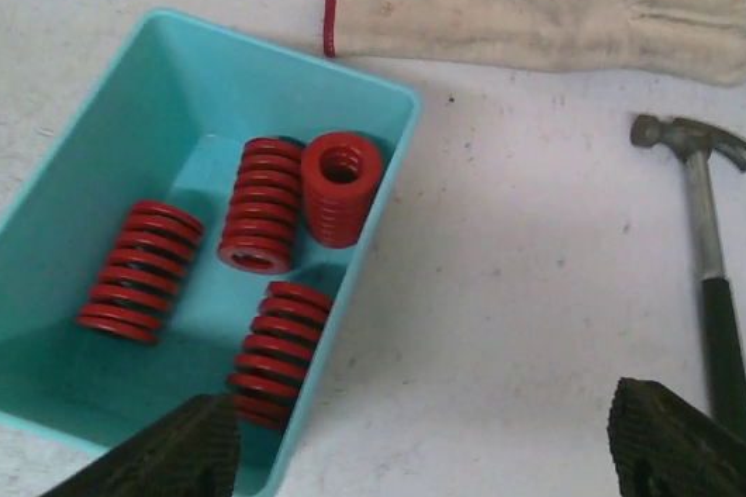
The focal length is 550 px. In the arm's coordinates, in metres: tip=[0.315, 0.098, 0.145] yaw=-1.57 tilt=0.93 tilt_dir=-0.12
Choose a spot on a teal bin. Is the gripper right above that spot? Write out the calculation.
Teal bin: pixel (190, 89)
Spot straight below the gripper: (367, 455)
Error right in the image ~ -0.082 m
Error up in the image ~ 0.141 m
Image right, in the arm's axes = (cos(yaw), sin(yaw)) = (cos(-1.57), sin(-1.57)) = (0.001, -1.000)
Image up, in the arm's axes = (-sin(yaw), cos(yaw)) = (1.000, 0.001)
Move = error right * image right + error up * image up = -0.082 * (0.001, -1.000) + 0.141 * (1.000, 0.001) = (0.141, 0.082) m
New position = tip + move = (0.315, 0.098) + (0.141, 0.082) = (0.456, 0.180) m
Length of the move = sqrt(0.141**2 + 0.082**2) = 0.163 m
Lined up (within 0.02 m)? 0.163 >= 0.02, so no
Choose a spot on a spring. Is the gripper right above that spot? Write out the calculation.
Spring: pixel (155, 247)
Spot straight below the gripper: (367, 455)
Error right in the image ~ -0.085 m
Error up in the image ~ 0.072 m
Image right, in the arm's axes = (cos(yaw), sin(yaw)) = (cos(-1.57), sin(-1.57)) = (0.001, -1.000)
Image up, in the arm's axes = (-sin(yaw), cos(yaw)) = (1.000, 0.001)
Move = error right * image right + error up * image up = -0.085 * (0.001, -1.000) + 0.072 * (1.000, 0.001) = (0.072, 0.085) m
New position = tip + move = (0.315, 0.098) + (0.072, 0.085) = (0.387, 0.183) m
Length of the move = sqrt(0.072**2 + 0.085**2) = 0.111 m
Lined up (within 0.02 m)? 0.111 >= 0.02, so no
